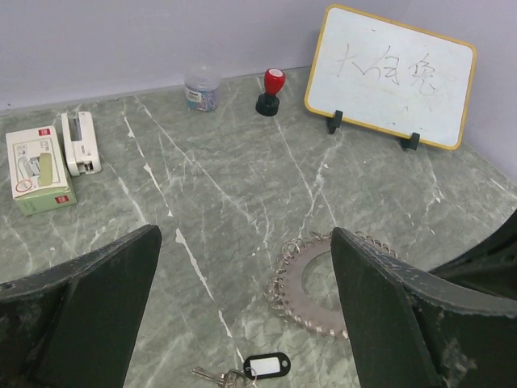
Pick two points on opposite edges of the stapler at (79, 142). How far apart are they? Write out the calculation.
Physical size ≈ 3.9 cm
Opposite edges: (64, 145), (96, 140)
Size in pixels = √((96 − 64)² + (145 − 140)²) = 32 px
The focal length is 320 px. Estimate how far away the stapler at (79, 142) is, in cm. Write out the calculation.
Distance = focal length × physical size / size in pixels = 320 × 3.9 / 32 = 39.0 cm
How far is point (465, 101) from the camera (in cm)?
58.1
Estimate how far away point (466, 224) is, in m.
0.495
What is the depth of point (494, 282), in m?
0.267
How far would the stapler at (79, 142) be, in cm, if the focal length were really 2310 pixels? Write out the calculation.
Distance = focal length × physical size / size in pixels = 2310 × 3.9 / 32 = 281.5 cm
